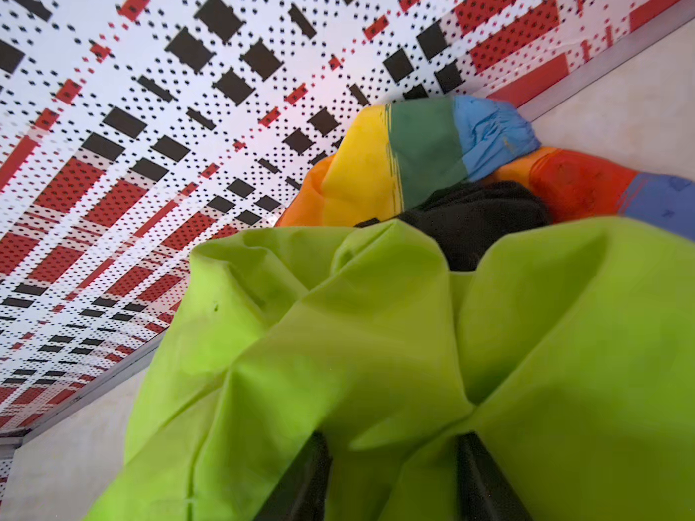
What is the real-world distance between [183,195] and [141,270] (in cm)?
13.6

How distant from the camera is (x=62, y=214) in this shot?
343 mm

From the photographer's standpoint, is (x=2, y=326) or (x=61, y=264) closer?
(x=61, y=264)

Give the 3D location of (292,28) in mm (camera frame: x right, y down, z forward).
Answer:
(-36, -150, 240)

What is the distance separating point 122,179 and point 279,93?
0.158 meters

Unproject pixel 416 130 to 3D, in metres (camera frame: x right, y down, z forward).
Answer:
(0.053, -0.091, 0.245)

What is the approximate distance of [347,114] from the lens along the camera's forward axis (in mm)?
301

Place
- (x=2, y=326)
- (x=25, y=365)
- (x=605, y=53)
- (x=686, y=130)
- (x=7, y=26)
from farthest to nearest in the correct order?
(x=25, y=365)
(x=2, y=326)
(x=605, y=53)
(x=7, y=26)
(x=686, y=130)

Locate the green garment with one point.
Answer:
(635, 361)

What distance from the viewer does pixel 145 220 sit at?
369 millimetres

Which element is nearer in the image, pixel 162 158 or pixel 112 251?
pixel 162 158

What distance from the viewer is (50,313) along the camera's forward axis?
464mm

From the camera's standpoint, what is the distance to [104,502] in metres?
0.110

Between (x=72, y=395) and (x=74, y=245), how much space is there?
1.381ft

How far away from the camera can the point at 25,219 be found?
340 millimetres

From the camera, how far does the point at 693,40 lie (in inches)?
7.72

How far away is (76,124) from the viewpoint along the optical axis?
27.7 cm

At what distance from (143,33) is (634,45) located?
0.351 m
